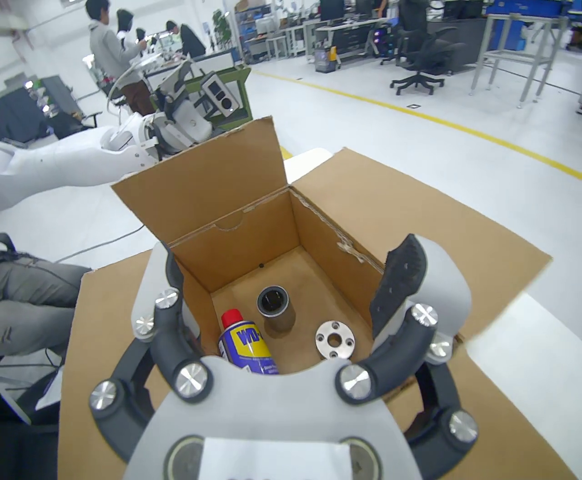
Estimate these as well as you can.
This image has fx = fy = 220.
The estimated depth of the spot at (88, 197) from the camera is 2.16 m.
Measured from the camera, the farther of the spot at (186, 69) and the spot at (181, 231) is the spot at (181, 231).
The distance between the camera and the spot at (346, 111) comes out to 2.63 m.
